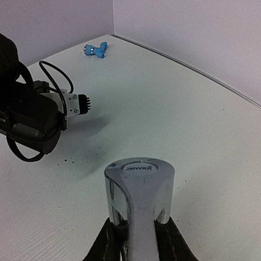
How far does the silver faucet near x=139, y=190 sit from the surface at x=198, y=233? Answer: 25.5 centimeters
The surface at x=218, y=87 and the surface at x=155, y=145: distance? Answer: 29.7 centimeters
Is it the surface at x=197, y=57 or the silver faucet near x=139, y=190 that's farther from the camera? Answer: the surface at x=197, y=57
